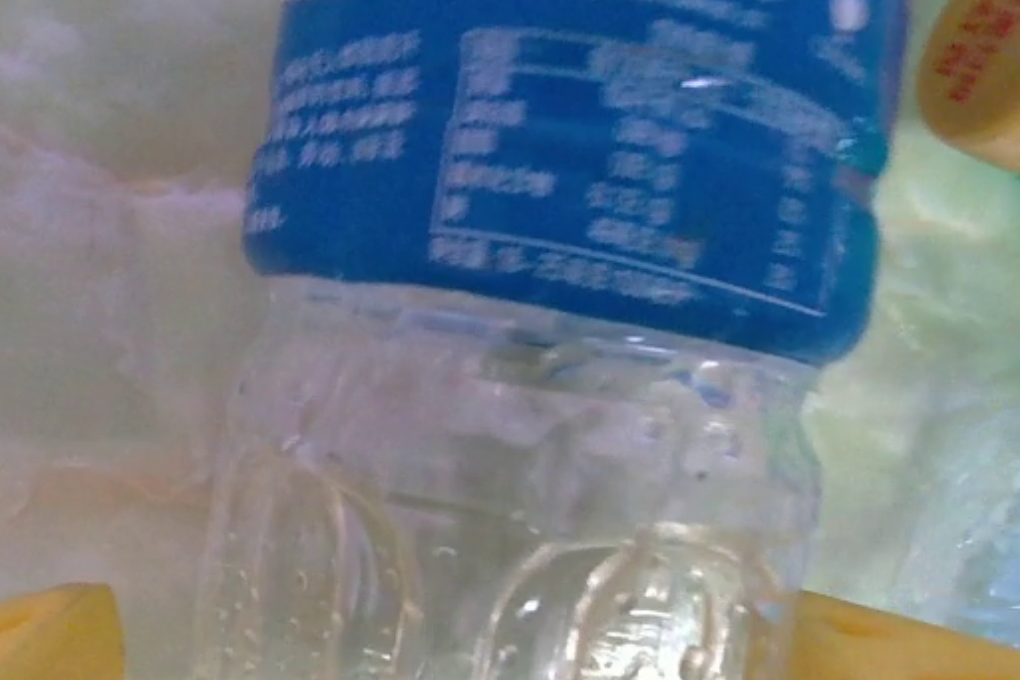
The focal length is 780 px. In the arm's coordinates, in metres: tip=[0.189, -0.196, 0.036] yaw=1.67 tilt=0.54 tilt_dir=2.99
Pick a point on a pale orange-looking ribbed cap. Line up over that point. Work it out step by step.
Pale orange-looking ribbed cap: at (987, 56)
Going straight down, the gripper lands at: (402, 531)
Gap right in the image ≈ 0.075 m
Gap up in the image ≈ 0.067 m
Image right, in the arm's axes = (cos(yaw), sin(yaw)) = (cos(1.67), sin(1.67)) = (-0.099, 0.995)
Image up, in the arm's axes = (-sin(yaw), cos(yaw)) = (-0.995, -0.099)
Move = gap right · image right + gap up · image up = 0.075 · (-0.099, 0.995) + 0.067 · (-0.995, -0.099) = (-0.074, 0.068) m
New position = tip + move = (0.189, -0.196) + (-0.074, 0.068) = (0.115, -0.128) m
Length of the move = √((-0.074)² + 0.068²) = 0.100 m
Lined up before moving (within 0.02 m)? 0.100 ≥ 0.02, so no
